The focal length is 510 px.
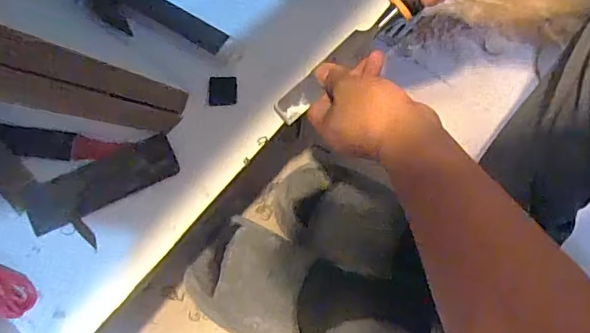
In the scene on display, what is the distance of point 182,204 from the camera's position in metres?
0.462

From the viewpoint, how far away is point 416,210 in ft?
1.159

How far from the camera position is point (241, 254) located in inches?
21.06

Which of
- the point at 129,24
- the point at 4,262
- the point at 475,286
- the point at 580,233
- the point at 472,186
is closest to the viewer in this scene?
the point at 475,286

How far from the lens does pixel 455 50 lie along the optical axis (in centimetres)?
73.2

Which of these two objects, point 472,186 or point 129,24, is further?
point 129,24

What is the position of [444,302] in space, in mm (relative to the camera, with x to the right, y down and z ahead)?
(87, 79, 300)

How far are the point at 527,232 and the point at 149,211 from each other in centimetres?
30.6

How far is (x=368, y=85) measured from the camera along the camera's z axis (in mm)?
405

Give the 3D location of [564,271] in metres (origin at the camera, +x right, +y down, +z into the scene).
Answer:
(0.154, 0.060, 0.293)

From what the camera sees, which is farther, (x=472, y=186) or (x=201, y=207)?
(x=201, y=207)

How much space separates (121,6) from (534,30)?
56.9cm

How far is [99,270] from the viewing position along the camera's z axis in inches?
17.26

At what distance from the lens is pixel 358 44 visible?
468 mm

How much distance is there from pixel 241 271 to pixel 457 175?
262 millimetres

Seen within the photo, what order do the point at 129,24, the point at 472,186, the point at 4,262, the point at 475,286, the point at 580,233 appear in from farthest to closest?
1. the point at 580,233
2. the point at 129,24
3. the point at 4,262
4. the point at 472,186
5. the point at 475,286

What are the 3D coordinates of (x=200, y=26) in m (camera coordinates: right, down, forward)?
(-0.094, -0.140, 0.512)

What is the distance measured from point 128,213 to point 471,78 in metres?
0.500

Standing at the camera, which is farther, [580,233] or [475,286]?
[580,233]

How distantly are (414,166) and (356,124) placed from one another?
5.9 cm

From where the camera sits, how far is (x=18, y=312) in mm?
406

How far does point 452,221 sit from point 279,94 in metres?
0.219

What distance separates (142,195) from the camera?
45.8 cm
